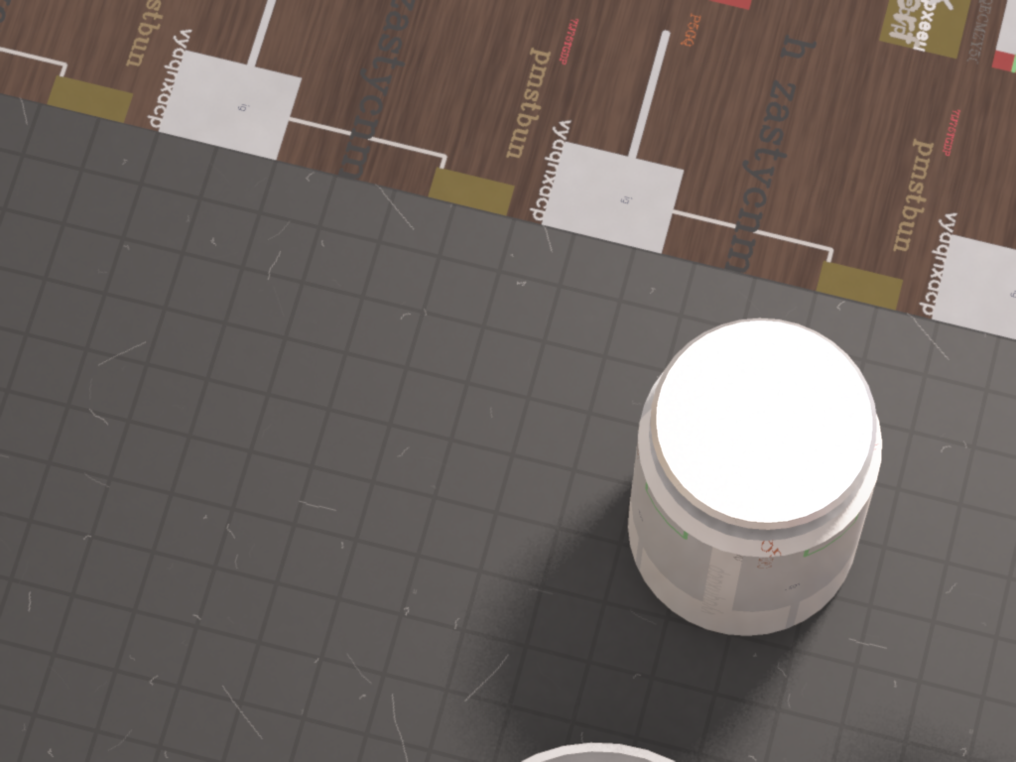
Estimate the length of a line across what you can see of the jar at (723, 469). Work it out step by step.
Real size ≈ 8.0 cm
Endpoints: (637, 448), (868, 505)
Size in the image = √((868 − 637)² + (505 − 448)²) = 238 px
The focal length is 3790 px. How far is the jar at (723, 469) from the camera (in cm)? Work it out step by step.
Distance from the camera = focal length × real size / size in the image = 3790 × 8.0 / 238 = 127.4 cm
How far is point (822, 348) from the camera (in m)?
1.273
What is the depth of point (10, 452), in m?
1.374
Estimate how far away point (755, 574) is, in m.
1.284
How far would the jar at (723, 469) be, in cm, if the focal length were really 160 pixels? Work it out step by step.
Distance from the camera = focal length × real size / size in the image = 160 × 8.0 / 238 = 5.4 cm
